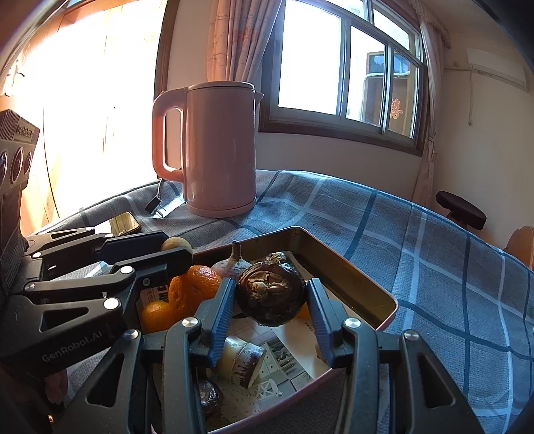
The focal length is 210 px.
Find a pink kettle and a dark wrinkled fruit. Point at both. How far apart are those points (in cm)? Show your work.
Pink kettle: pixel (217, 138), depth ~ 29.3 cm
Dark wrinkled fruit: pixel (271, 288), depth ~ 10.9 cm
Offset in the image plane ~ 19.5 cm
Depth offset = 29.3 - 10.9 = 18.4 cm
Distance = sqrt(offset in the image plane**2 + depth offset**2) = sqrt(19.5**2 + 18.4**2) = 26.8 cm
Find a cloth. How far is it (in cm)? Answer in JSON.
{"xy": [388, 243], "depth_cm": 27.4}
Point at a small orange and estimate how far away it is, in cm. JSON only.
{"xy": [197, 285], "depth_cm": 13.0}
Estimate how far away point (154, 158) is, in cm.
29.7
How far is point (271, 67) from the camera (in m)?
0.835
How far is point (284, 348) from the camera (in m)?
0.152
